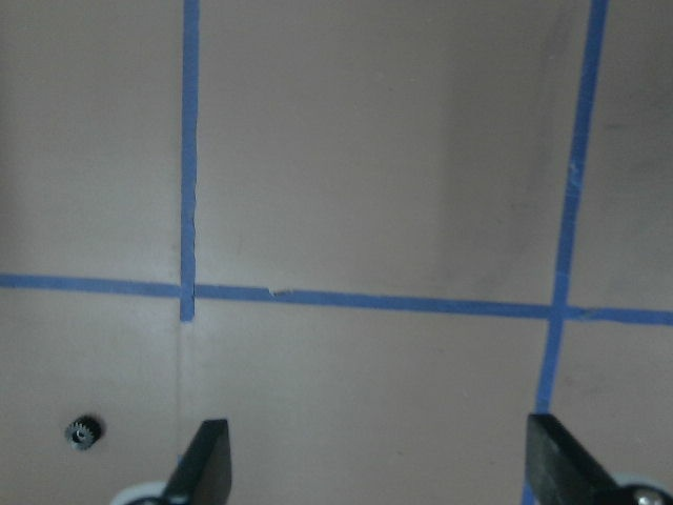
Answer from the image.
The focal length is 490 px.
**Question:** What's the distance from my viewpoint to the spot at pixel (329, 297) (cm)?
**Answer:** 32.5 cm

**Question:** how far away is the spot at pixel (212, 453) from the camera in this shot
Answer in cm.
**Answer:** 12.7 cm

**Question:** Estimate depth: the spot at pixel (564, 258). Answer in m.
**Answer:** 0.315 m

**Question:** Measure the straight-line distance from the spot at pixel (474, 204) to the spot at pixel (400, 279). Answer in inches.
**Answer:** 2.7 in

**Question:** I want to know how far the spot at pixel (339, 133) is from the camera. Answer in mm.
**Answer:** 306 mm

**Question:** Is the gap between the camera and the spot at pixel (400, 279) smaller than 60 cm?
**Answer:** Yes

